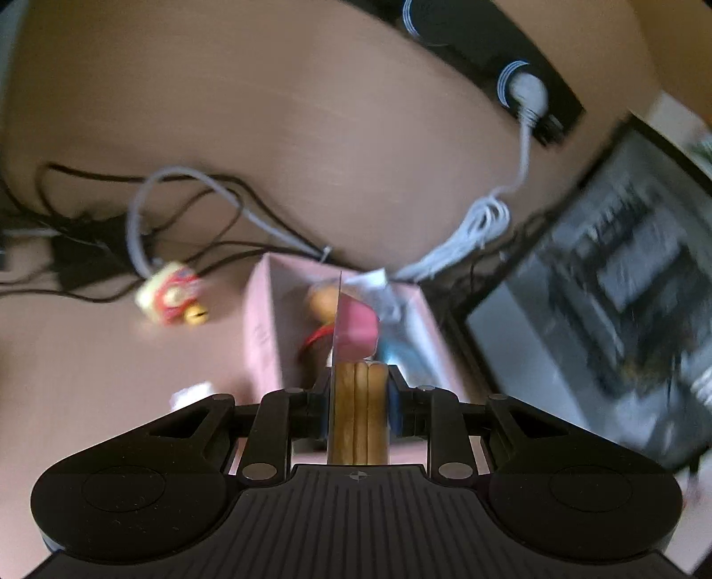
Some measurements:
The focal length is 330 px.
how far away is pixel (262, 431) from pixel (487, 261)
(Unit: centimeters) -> 47.4 cm
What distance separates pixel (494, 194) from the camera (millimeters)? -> 390 mm
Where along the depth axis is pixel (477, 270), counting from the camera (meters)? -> 0.492 m
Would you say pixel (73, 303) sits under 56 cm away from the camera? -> yes
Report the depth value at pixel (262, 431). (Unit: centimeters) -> 7.4 cm
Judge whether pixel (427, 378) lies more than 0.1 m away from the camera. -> yes
